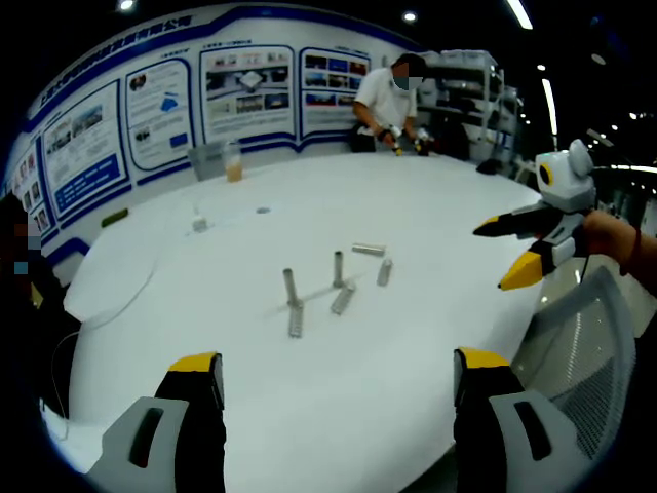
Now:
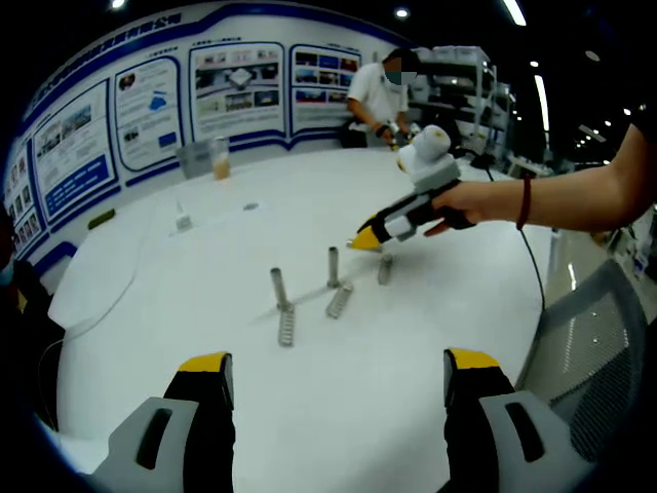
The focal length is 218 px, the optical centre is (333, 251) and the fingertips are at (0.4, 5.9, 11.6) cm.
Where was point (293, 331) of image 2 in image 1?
[302, 326]
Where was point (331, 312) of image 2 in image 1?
[335, 309]
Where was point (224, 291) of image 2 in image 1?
[238, 289]
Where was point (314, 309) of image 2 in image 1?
[321, 306]
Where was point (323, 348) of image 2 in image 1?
[328, 341]
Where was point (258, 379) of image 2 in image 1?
[268, 368]
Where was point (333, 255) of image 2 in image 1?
[338, 258]
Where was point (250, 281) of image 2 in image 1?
[263, 280]
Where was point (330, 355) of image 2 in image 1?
[333, 347]
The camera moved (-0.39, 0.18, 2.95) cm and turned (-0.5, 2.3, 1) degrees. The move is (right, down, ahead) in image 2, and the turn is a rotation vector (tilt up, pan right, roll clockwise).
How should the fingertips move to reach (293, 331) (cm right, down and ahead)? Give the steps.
Match in image 1: (302, 326)
Lens distortion: small
Without the rotation = (302, 326) rotated by (0.5, -2.3, -1) degrees = (294, 325)
Parallax in y = 325 - 331 = -6 px, too small to triangulate
Estimated depth ≈ 22.8 cm
Right of the camera ≈ -4.5 cm
Down from the camera ≈ 8.9 cm
From the fingertips = (right, down, depth) - fingertips = (-4.5, 8.9, 22.8) - (0.4, 5.9, 11.6) = (-4.9, 3.0, 11.2) cm
Is that point where the fingertips would close? no
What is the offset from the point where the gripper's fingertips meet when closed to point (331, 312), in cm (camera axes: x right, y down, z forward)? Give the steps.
Match in image 1: (335, 309)
Lens distortion: small
Without the rotation = (335, 309) rotated by (0.5, -2.3, -1) degrees = (327, 307)
Parallax in y = 307 - 312 = -5 px, too small to triangulate
Estimated depth ≈ 24.3 cm
Right of the camera ≈ -0.3 cm
Down from the camera ≈ 7.0 cm
From the fingertips = (right, down, depth) - fingertips = (-0.3, 7.0, 24.3) - (0.4, 5.9, 11.6) = (-0.7, 1.1, 12.7) cm
Is that point where the fingertips would close? no
